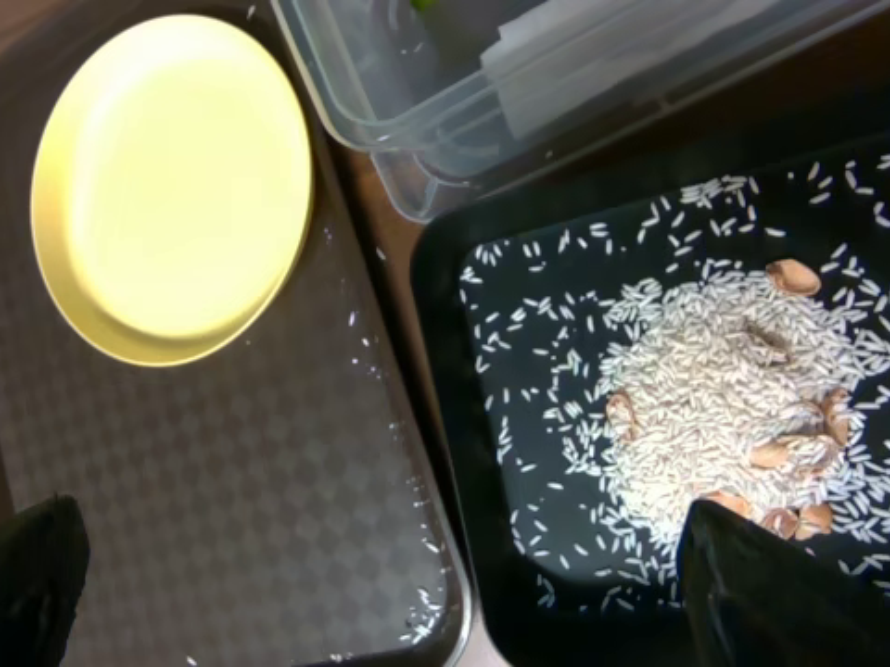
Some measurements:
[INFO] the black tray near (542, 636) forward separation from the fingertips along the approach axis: 11 centimetres
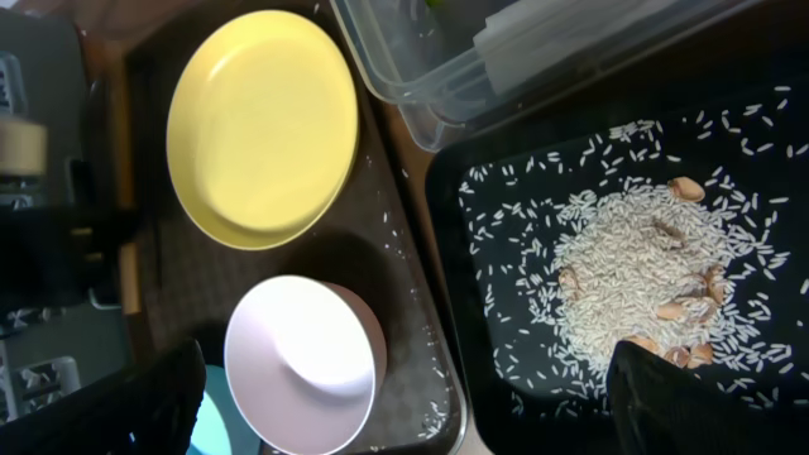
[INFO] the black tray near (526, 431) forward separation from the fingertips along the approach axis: 11 centimetres
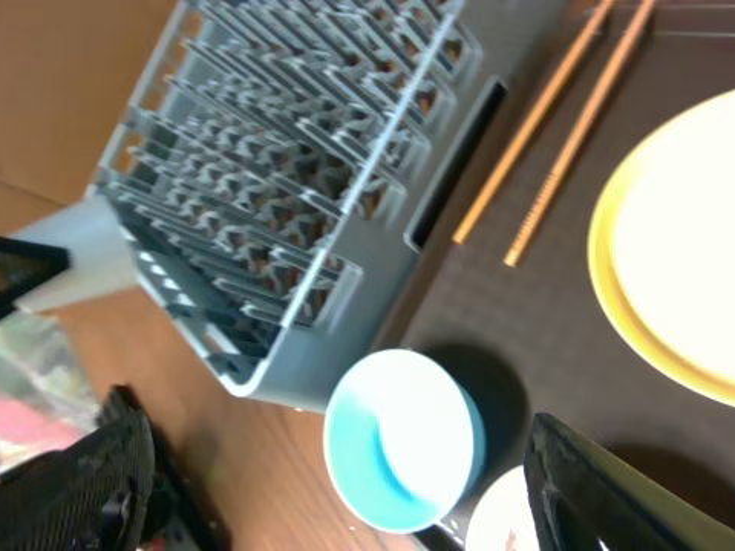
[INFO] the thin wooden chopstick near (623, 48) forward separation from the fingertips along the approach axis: 31 centimetres
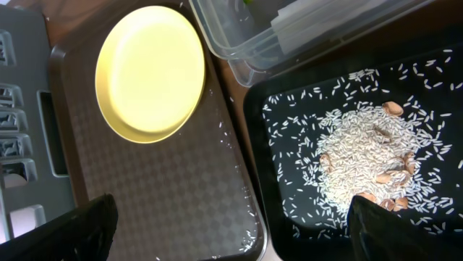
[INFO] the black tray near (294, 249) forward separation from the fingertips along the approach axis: 11 centimetres
